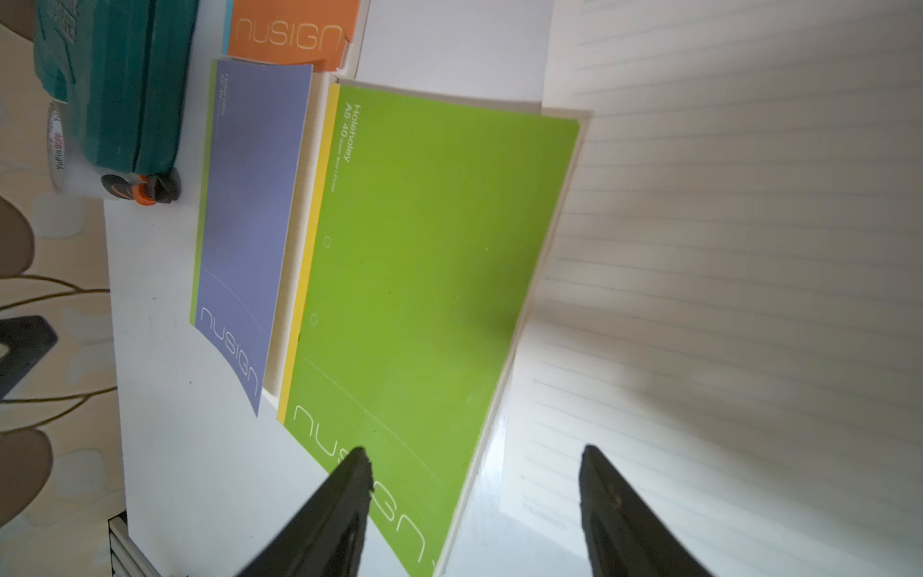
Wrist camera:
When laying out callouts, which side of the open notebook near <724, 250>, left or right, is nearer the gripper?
Left
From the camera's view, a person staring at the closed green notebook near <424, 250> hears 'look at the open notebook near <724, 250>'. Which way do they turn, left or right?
Right
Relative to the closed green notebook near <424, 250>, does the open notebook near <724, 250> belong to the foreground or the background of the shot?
The foreground
